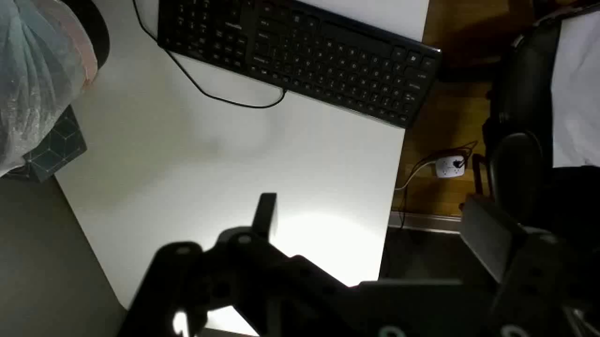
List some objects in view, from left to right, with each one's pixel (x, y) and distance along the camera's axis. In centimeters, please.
1. clear plastic bag: [42, 70]; 46.3 cm
2. dark geometric patterned box: [65, 142]; 68.2 cm
3. black keyboard: [298, 47]; 54.6 cm
4. white power strip: [450, 166]; 134.9 cm
5. black office chair: [523, 181]; 69.4 cm
6. white cloth: [575, 85]; 76.6 cm

